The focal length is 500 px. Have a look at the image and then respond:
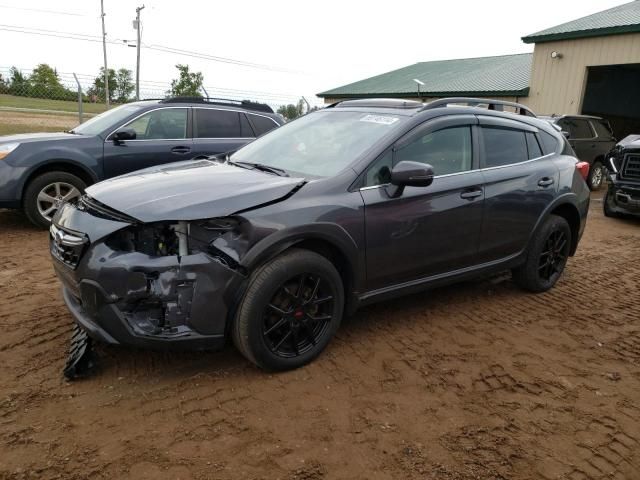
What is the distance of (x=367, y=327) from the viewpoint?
12.8 feet

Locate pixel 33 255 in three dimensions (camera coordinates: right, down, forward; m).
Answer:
(-3.06, 0.17, 5.36)

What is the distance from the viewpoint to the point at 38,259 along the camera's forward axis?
5.23 meters

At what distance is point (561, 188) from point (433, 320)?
184cm

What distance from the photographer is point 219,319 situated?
9.36 feet

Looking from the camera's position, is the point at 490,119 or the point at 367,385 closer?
the point at 367,385

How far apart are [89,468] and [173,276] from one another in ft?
3.23

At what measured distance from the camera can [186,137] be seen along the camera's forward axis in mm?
7102

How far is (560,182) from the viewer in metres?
4.66

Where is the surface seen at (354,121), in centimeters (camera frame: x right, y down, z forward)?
(27, -92, 391)

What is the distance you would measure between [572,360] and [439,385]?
1.14m

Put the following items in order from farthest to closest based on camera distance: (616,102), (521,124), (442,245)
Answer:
(616,102) → (521,124) → (442,245)

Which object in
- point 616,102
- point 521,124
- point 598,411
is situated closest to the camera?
point 598,411

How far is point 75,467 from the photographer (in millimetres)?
2309

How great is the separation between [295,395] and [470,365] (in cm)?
126

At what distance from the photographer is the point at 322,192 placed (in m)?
3.19

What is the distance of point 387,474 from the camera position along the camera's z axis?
237 cm

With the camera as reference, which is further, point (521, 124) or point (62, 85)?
point (62, 85)

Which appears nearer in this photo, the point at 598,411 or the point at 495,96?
the point at 598,411

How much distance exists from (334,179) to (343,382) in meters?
1.29

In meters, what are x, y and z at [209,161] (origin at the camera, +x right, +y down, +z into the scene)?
(-0.90, -0.64, 4.07)

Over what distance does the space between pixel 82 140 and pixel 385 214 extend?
483 centimetres

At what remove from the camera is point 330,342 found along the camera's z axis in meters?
3.56
